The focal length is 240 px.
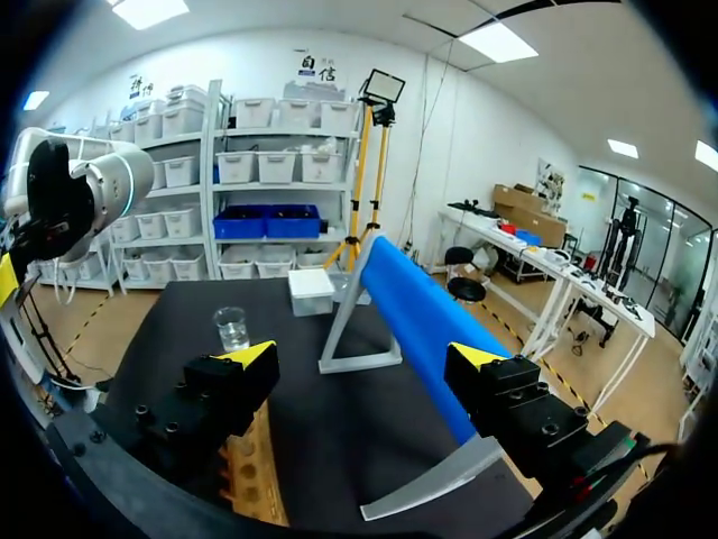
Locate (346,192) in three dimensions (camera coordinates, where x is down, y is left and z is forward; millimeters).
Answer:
(-664, 170, 2197)

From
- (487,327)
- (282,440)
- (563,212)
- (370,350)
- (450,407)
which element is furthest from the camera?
(563,212)

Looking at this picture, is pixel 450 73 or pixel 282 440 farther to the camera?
pixel 450 73

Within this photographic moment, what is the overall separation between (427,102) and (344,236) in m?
1.798

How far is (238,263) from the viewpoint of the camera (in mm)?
1835

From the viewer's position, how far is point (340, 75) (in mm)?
1791

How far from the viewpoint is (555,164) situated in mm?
3075

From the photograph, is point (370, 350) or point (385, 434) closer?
point (385, 434)

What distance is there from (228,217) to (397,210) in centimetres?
172.5

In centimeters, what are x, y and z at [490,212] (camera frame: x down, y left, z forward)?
(-49.1, -126.8, 209.1)

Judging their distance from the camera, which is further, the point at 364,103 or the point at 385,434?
the point at 364,103

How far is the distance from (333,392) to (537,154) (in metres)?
4.378

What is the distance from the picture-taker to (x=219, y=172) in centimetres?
147.6

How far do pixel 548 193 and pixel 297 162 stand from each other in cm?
418.6

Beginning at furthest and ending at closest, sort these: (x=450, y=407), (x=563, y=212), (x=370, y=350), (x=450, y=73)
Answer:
(x=563, y=212) > (x=450, y=73) > (x=370, y=350) > (x=450, y=407)

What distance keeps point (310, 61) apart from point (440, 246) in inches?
102.70

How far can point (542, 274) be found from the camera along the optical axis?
2807 millimetres

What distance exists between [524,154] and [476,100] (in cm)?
125.0

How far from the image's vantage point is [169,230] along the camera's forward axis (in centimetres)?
145.8

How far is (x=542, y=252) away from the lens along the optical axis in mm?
1458

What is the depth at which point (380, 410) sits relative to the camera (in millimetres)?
341

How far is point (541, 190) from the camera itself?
3137 mm

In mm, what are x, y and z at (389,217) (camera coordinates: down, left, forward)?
(-490, -284, 2554)
